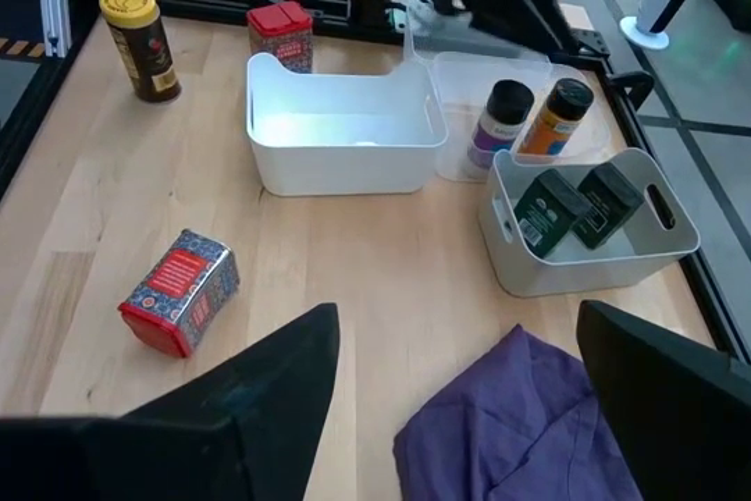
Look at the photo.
In the camera image, which side of the orange jar at (563, 114) is the gripper on: left or right?
Answer: Left
Determine whether the gripper fingers lie to the left or right of the purple-labelled jar at (501, 117) in image coordinates.
Answer: Left
